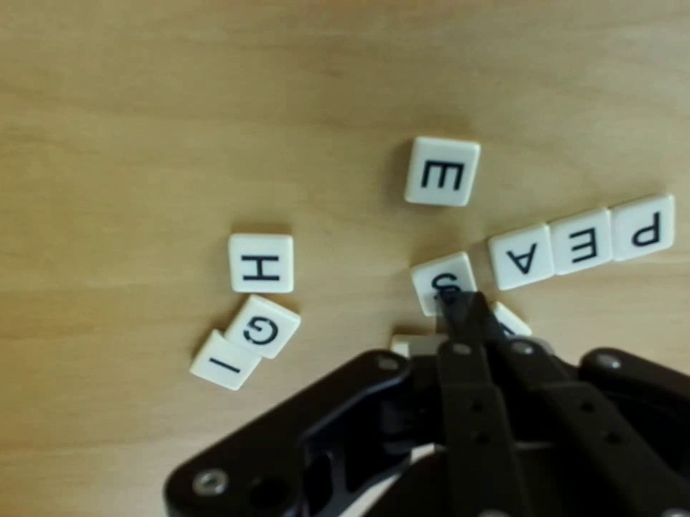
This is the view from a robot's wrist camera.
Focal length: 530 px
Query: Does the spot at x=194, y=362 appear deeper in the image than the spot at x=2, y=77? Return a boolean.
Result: true
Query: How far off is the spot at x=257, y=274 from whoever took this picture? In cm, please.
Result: approximately 16.2 cm
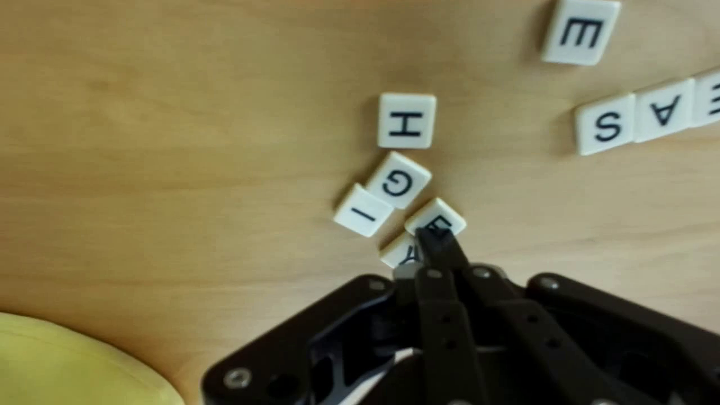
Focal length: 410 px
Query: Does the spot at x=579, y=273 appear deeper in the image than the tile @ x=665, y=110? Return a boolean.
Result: true
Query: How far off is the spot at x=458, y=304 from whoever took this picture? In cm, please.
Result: approximately 10.4 cm
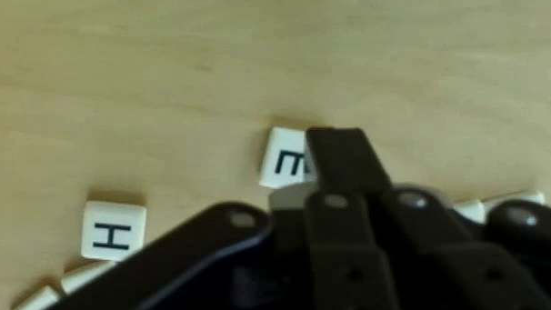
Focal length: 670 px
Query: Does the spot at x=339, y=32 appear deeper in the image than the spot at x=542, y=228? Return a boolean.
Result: true
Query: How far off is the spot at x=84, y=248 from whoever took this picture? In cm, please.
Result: approximately 20.6 cm
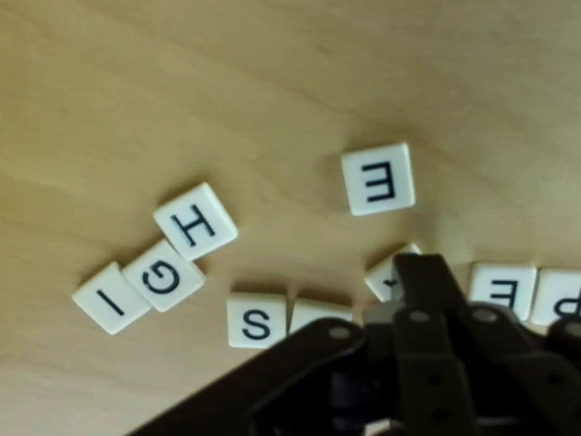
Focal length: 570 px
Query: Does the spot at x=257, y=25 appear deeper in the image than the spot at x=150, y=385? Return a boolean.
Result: false
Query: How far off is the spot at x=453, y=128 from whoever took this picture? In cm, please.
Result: approximately 15.7 cm
